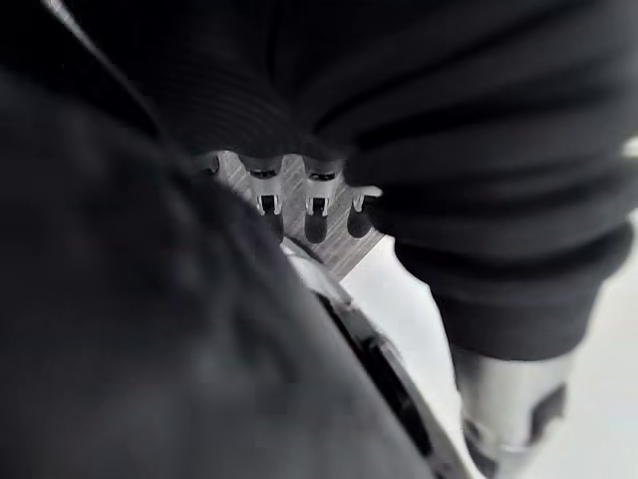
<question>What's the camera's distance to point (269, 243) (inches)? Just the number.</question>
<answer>3.1</answer>
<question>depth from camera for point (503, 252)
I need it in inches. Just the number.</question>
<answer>2.1</answer>
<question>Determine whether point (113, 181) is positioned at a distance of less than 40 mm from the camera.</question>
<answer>Nope</answer>
